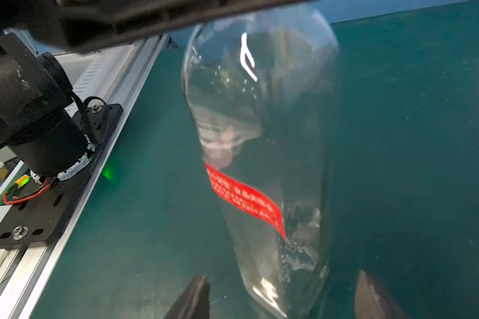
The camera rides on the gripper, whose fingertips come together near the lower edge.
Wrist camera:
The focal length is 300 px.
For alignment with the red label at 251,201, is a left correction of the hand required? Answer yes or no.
Yes.
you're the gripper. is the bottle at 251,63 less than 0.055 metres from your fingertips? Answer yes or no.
No.
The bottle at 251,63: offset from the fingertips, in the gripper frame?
Left 10 millimetres, up 60 millimetres, forward 36 millimetres.
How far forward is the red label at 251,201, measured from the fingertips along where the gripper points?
42 millimetres.
